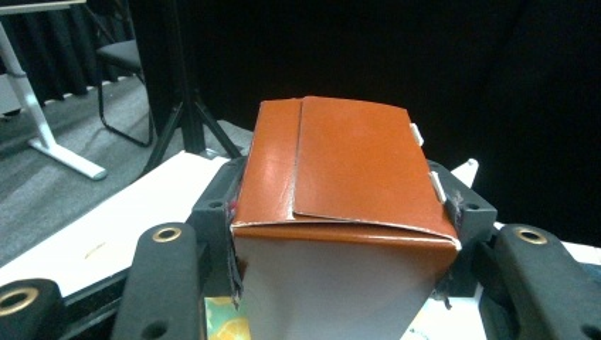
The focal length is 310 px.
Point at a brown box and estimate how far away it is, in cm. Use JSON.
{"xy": [345, 237], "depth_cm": 7.2}
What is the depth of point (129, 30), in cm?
221.1
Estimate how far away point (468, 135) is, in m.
1.103
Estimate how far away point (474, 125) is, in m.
1.071
